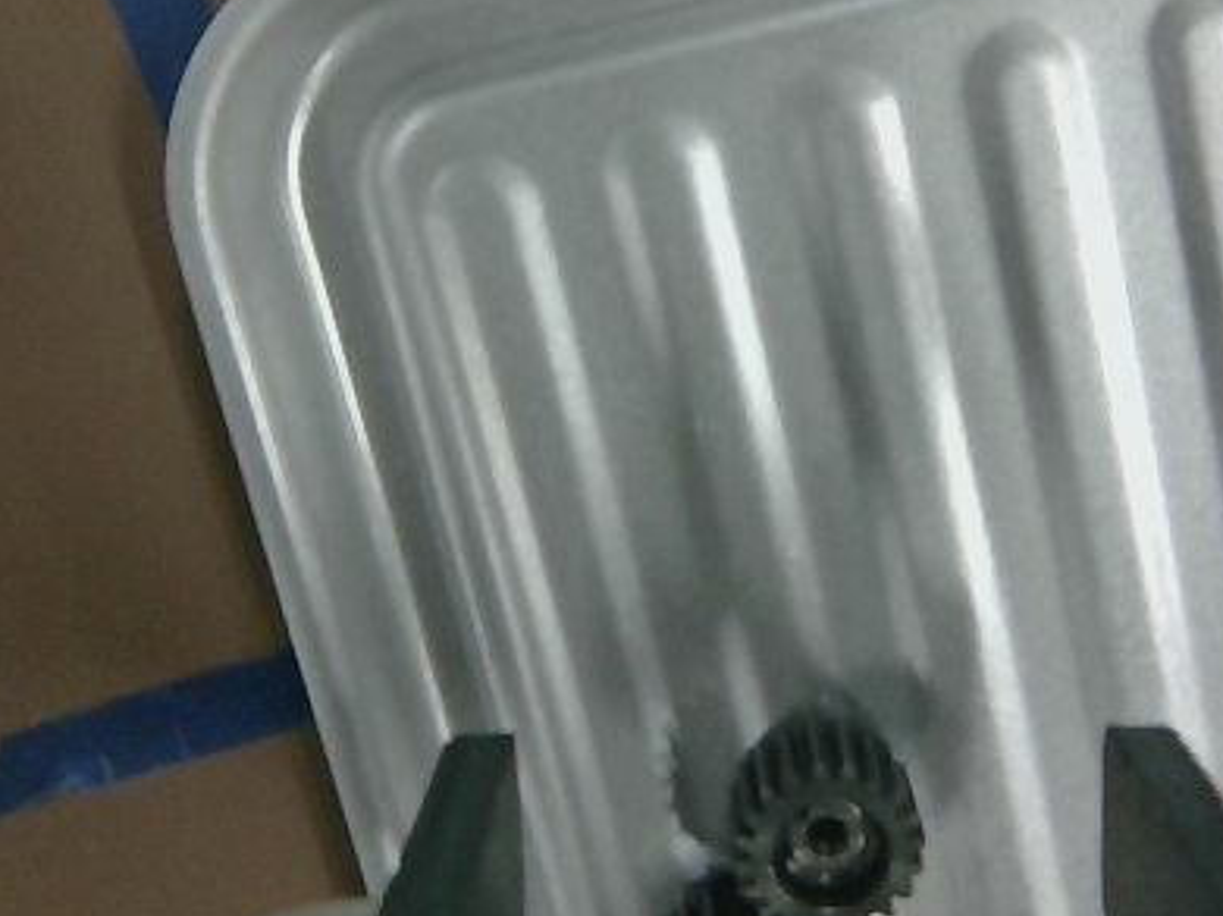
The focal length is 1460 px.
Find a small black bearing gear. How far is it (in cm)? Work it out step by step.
Location: (829, 826)
Opposite edges: (735, 820), (920, 820)
Span in the image = 920 - 735 = 185 px
Real span ≈ 2.0 cm
Depth = focal length × real span / span in the image = 1460 × 2.0 / 185 = 15.8 cm
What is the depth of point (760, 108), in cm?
15.7
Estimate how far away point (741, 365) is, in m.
0.162
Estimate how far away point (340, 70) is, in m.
0.156
